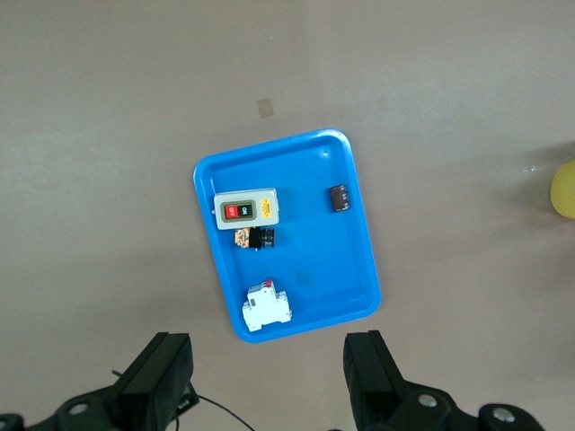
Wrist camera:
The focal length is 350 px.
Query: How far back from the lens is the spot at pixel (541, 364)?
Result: 67.0 cm
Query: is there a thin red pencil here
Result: no
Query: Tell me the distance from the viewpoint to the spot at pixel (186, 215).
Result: 60.2 cm
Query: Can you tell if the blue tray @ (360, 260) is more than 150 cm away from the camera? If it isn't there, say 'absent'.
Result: no
